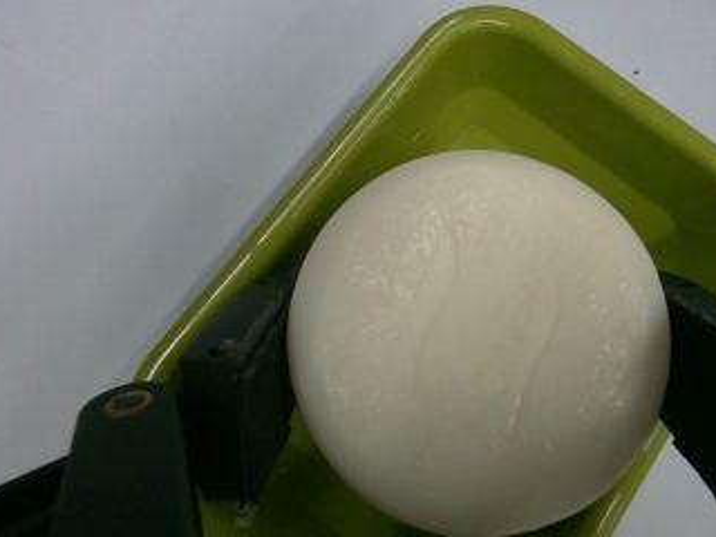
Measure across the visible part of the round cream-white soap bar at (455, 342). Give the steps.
Physical size ≈ 6.0 cm
Endpoints: (289, 342), (667, 342)
Apparent size = 667 − 289 = 378 px
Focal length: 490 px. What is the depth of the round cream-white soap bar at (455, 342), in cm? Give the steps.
Depth = focal length × physical size / apparent size = 490 × 6.0 / 378 = 7.8 cm
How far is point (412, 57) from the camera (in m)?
0.113
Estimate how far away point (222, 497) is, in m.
0.070
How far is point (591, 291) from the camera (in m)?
0.075
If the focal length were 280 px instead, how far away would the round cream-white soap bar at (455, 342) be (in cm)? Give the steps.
Depth = focal length × physical size / apparent size = 280 × 6.0 / 378 = 4.4 cm
